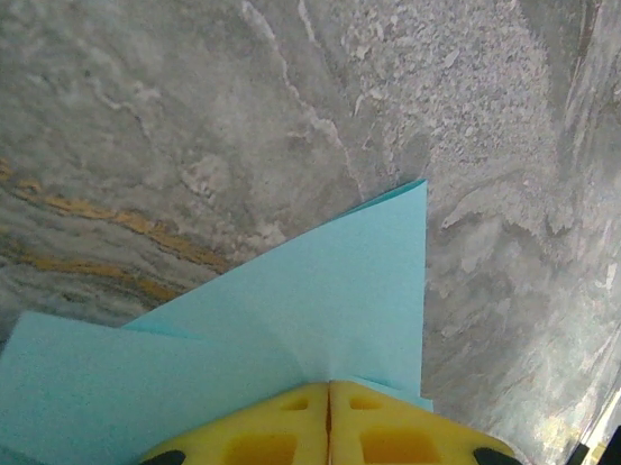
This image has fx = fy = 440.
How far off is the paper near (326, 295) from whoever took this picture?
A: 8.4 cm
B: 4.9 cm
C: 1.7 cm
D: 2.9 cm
A
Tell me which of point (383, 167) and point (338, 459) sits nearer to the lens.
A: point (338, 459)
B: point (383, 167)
A
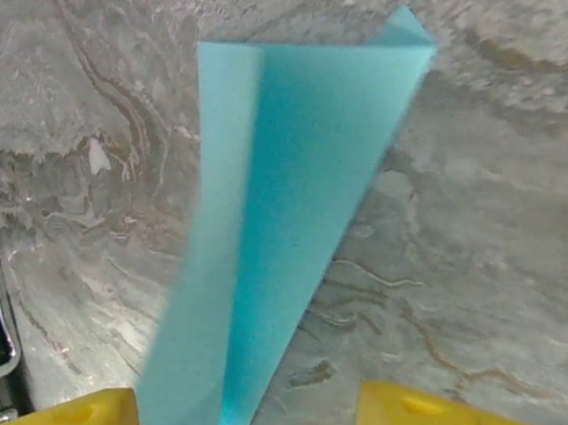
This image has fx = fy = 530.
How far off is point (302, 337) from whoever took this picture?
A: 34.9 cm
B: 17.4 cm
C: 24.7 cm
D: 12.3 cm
B
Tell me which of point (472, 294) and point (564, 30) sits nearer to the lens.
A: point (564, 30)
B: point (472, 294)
A
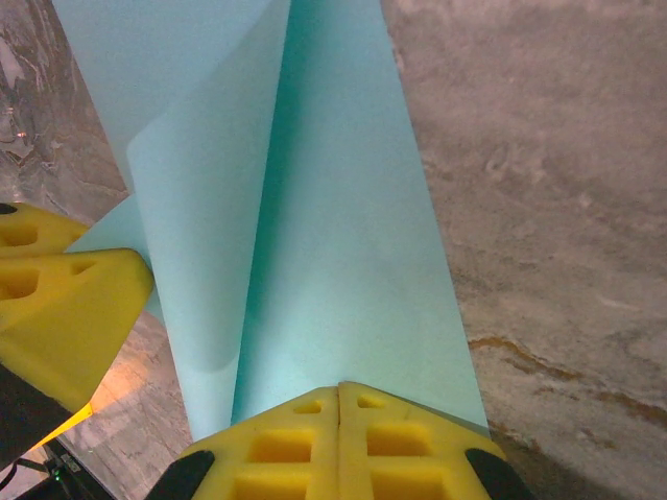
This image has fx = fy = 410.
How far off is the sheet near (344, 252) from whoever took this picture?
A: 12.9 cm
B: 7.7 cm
B
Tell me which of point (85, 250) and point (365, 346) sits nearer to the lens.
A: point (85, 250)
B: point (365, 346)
B
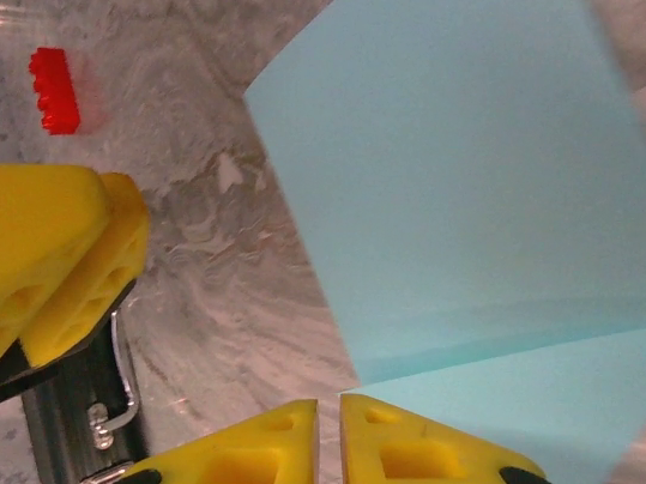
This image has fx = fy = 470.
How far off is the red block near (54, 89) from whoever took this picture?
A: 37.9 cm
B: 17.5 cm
A
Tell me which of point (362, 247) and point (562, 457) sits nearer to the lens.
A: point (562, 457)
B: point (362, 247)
A
